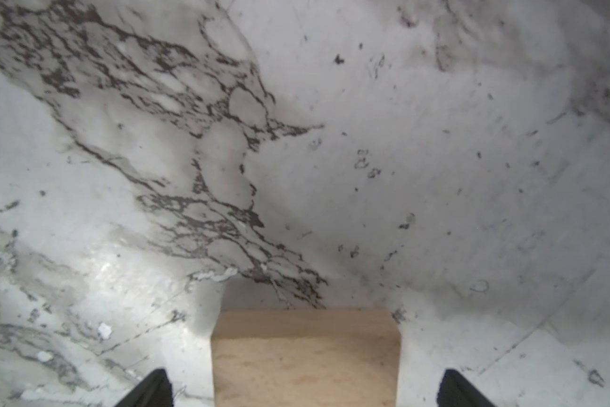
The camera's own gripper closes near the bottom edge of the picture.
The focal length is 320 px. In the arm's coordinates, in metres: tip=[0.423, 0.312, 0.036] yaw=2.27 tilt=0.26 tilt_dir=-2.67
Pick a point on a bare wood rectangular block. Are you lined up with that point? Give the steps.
Bare wood rectangular block: pixel (296, 362)
Spot straight below the gripper: (302, 375)
Error right in the image ≈ -0.003 m
Error up in the image ≈ 0.005 m
Image right, in the arm's axes = (cos(yaw), sin(yaw)) = (cos(2.27), sin(2.27)) = (-0.644, 0.765)
Image up, in the arm's axes = (-sin(yaw), cos(yaw)) = (-0.765, -0.644)
Move = error right × image right + error up × image up = -0.003 × (-0.644, 0.765) + 0.005 × (-0.765, -0.644) = (-0.002, -0.006) m
Target = tip + move = (0.423, 0.312) + (-0.002, -0.006) = (0.421, 0.306) m
Length of the move = √((-0.002)² + (-0.006)²) = 0.006 m
Lined up (within 0.02 m)? 0.006 < 0.02, so yes
